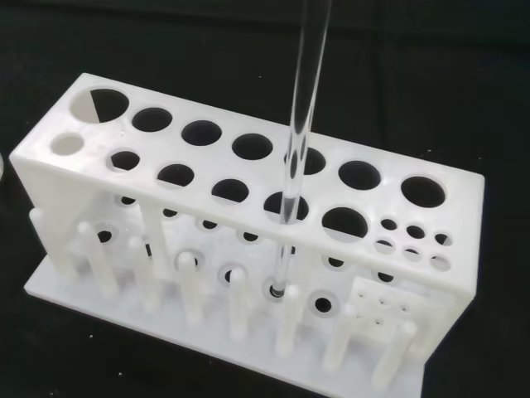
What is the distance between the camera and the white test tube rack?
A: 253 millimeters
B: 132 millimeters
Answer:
A
